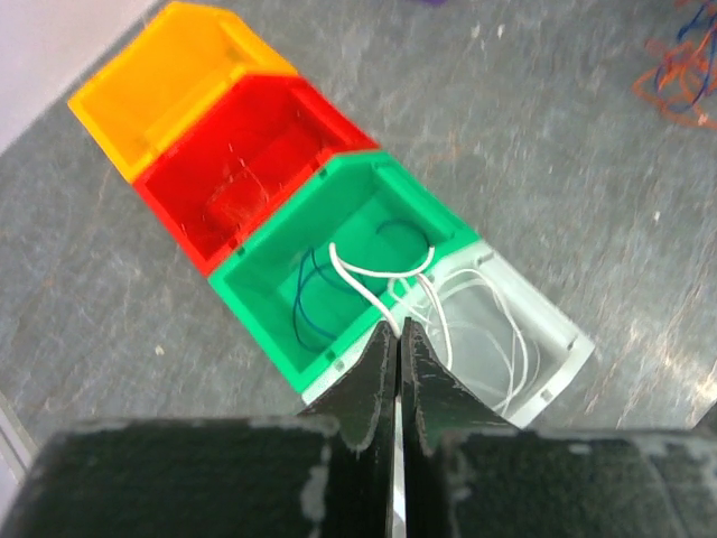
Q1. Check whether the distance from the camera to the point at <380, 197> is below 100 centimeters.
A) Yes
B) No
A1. A) Yes

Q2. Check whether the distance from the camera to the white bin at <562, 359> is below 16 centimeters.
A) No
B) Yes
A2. A) No

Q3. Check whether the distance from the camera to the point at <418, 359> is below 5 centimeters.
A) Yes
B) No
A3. B) No

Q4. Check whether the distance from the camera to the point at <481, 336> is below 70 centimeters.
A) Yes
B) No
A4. A) Yes

